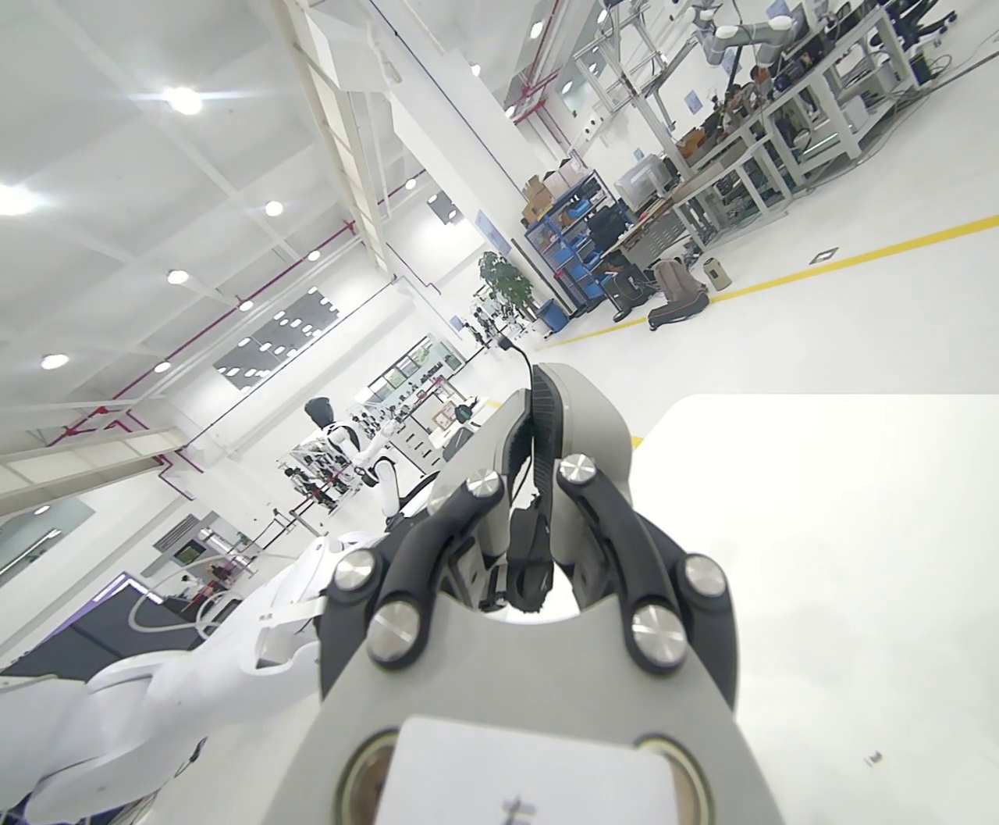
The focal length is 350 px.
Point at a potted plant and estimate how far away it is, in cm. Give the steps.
Location: (497, 270)
Opposite edges: (481, 257), (534, 305)
Size in pixels = √((534 − 481)² + (305 − 257)²) = 72 px
Real size ≈ 121.7 cm
Depth = focal length × real size / size in pixels = 350 × 121.7 / 72 = 591.6 cm
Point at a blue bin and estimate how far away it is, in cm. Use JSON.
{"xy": [549, 310], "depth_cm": 560.9}
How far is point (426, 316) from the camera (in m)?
7.334
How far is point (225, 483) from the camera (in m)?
6.216
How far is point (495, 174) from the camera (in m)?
4.987
